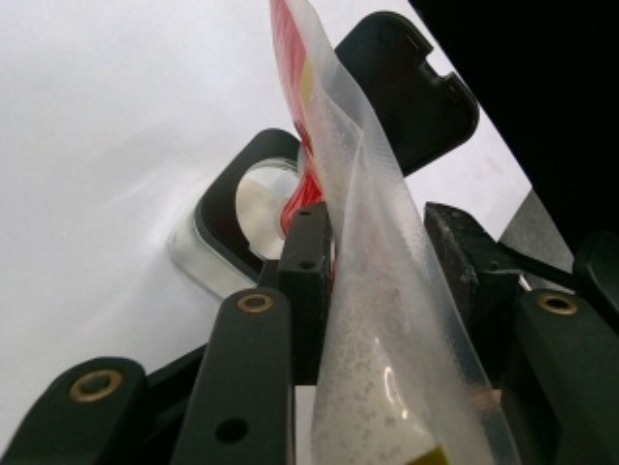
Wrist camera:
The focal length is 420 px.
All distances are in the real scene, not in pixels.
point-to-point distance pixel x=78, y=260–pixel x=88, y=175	0.050 meters
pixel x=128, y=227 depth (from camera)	0.256 meters
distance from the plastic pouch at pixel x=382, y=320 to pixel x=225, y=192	0.140 meters
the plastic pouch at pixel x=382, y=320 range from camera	0.078 meters
